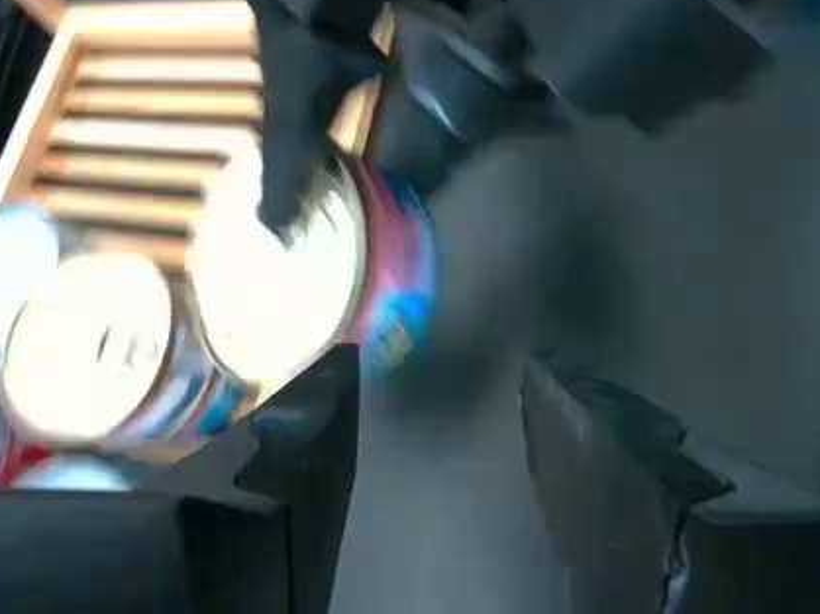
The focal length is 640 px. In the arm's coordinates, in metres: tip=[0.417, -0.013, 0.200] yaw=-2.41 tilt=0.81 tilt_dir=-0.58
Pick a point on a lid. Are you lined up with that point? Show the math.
Lid: at (275, 271)
Where the gripper would land if it went straight down: (518, 488)
Offset right in the image ~ -0.062 m
Offset up in the image ~ 0.054 m
Image right, in the arm's axes = (cos(yaw), sin(yaw)) = (cos(-2.41), sin(-2.41)) = (-0.744, -0.668)
Image up, in the arm's axes = (-sin(yaw), cos(yaw)) = (0.668, -0.744)
Move = offset right * image right + offset up * image up = -0.062 * (-0.744, -0.668) + 0.054 * (0.668, -0.744) = (0.082, 0.001) m
Target = tip + move = (0.417, -0.013) + (0.082, 0.001) = (0.499, -0.012) m
Length of the move = sqrt(0.082**2 + 0.001**2) = 0.082 m
Lined up (within 0.02 m)? 0.082 >= 0.02, so no
